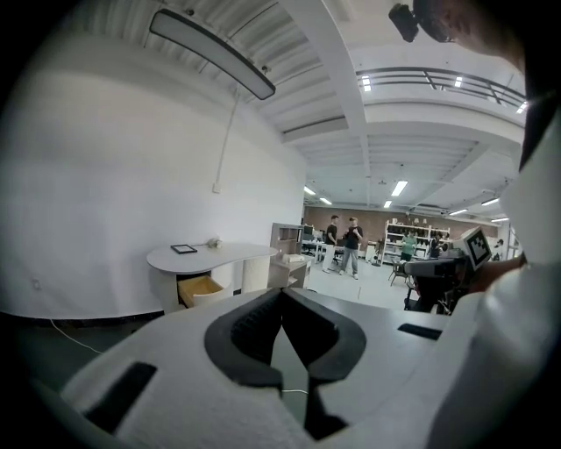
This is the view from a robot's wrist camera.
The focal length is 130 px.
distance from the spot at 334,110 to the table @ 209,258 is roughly 2240 millimeters
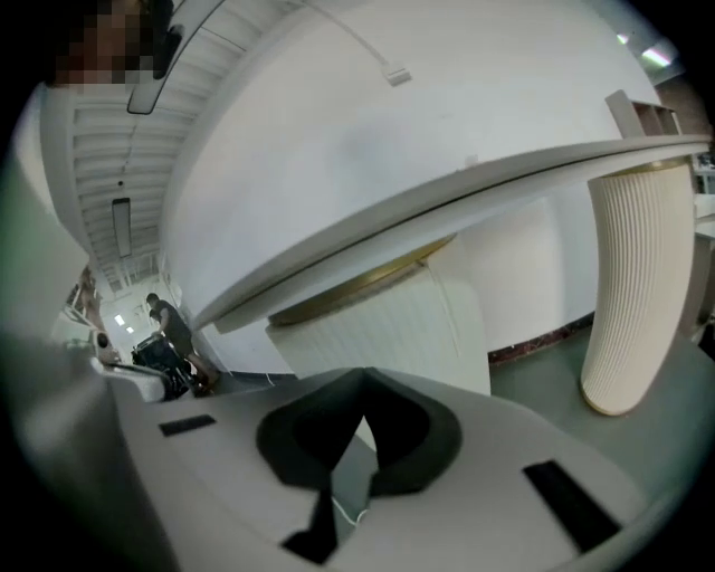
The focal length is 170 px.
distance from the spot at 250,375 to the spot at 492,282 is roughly 2325 millimeters
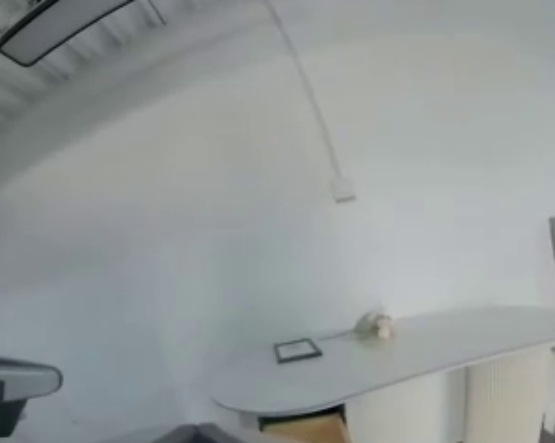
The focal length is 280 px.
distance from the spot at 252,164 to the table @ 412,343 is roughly 960 millimeters
